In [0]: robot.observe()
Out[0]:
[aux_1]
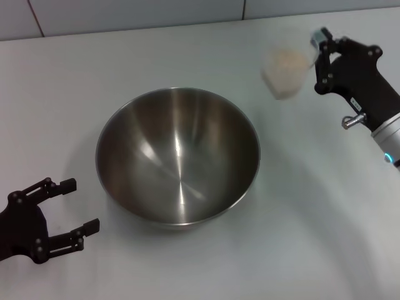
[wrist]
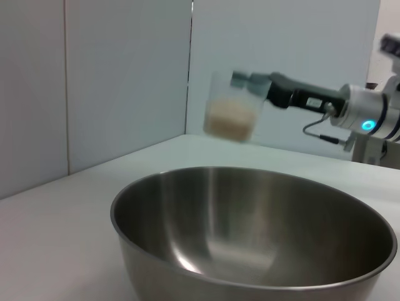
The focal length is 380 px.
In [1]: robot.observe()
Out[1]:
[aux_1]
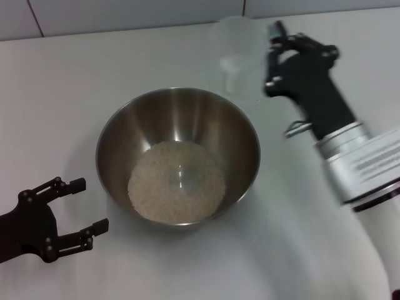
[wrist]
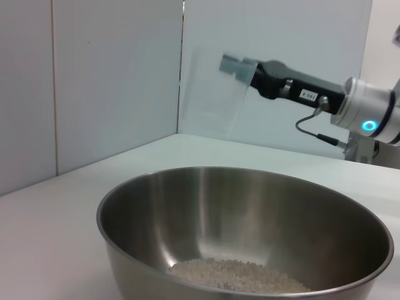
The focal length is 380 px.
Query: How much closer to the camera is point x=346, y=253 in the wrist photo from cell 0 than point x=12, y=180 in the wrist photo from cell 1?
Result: 7.9 inches
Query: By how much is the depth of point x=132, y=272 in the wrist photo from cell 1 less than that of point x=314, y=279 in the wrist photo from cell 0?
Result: 5.0 inches
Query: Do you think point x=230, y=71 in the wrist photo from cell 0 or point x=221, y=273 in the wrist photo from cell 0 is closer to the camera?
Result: Point x=221, y=273 in the wrist photo from cell 0
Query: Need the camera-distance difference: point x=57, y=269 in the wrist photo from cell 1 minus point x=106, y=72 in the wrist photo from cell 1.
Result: Approx. -11.7 inches
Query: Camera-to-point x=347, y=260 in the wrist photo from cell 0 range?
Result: Approx. 12.9 inches
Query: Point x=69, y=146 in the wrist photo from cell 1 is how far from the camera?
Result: Approx. 24.3 inches
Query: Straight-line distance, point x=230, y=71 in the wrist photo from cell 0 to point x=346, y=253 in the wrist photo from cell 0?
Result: Approx. 24.0 inches
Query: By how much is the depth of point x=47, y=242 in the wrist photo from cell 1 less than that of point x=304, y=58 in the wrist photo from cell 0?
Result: 15.6 inches
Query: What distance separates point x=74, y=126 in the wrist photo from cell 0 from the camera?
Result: Approx. 24.0 inches
